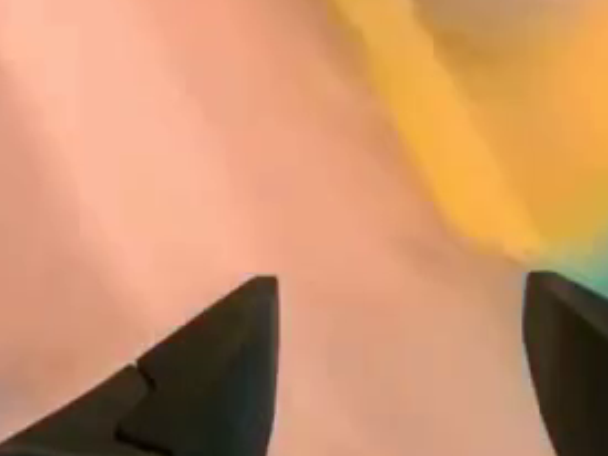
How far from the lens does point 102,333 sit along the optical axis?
0.24 meters

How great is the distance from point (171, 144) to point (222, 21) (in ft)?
0.16

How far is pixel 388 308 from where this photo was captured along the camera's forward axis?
256 mm

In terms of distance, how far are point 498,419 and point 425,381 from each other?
30mm

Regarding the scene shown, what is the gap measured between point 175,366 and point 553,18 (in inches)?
9.77

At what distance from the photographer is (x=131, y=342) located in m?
0.24

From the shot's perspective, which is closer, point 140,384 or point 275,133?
point 140,384

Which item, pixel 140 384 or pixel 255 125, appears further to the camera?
pixel 255 125

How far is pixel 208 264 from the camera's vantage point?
0.25 metres

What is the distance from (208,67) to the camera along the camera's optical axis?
0.833 ft

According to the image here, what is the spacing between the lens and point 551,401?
0.10 m

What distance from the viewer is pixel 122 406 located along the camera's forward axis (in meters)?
0.07

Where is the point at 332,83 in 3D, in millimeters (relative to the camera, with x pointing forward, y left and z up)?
(261, -11, 54)

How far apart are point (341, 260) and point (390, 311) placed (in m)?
0.03

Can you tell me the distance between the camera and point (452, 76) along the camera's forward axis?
264 mm

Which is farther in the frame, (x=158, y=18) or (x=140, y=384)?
(x=158, y=18)

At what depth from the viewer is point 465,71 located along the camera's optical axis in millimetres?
265

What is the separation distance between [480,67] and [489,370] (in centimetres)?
11.3

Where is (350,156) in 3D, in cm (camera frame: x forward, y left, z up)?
(25.9, -1.7, 2.6)

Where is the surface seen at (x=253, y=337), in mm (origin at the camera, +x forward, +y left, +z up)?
(83, 6, -12)

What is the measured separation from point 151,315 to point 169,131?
6.3cm
